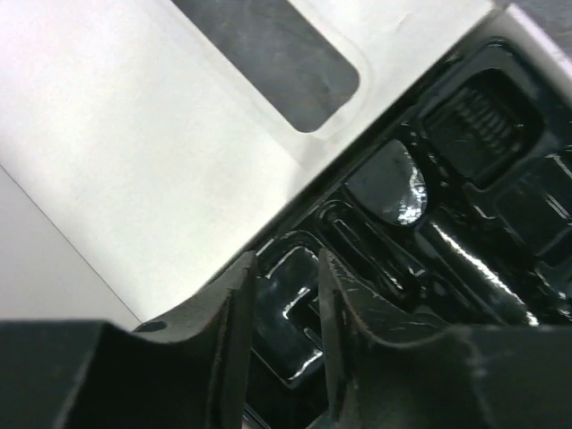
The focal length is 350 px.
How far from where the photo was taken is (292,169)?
201 mm

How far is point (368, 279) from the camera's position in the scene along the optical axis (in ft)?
0.700

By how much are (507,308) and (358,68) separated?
0.167 m

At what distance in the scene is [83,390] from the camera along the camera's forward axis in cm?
3.0

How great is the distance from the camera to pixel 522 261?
20.5 cm

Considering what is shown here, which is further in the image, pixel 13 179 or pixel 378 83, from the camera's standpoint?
pixel 13 179

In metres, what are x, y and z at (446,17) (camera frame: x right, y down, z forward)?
(0.087, -0.106, 0.187)

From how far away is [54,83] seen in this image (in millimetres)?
241

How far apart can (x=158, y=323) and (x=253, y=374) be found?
19.1 cm

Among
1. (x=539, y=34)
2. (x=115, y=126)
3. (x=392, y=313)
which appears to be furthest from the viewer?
(x=115, y=126)

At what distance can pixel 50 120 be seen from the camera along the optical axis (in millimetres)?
243

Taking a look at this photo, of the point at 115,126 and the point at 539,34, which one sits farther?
the point at 115,126

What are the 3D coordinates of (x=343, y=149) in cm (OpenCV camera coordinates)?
(3.2, -3.6, 19.7)

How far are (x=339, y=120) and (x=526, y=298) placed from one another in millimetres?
154

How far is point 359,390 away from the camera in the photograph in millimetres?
60

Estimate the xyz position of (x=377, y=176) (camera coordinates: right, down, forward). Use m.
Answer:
(0.055, -0.023, 0.208)

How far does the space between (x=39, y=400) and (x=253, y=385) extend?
0.238 metres

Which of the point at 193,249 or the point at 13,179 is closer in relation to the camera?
the point at 193,249

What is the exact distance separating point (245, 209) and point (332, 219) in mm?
53

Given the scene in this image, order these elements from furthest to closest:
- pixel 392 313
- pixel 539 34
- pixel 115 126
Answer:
pixel 115 126 > pixel 539 34 > pixel 392 313

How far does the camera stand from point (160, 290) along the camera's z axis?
218 mm

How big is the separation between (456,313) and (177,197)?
184 mm

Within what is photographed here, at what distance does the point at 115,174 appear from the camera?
231mm
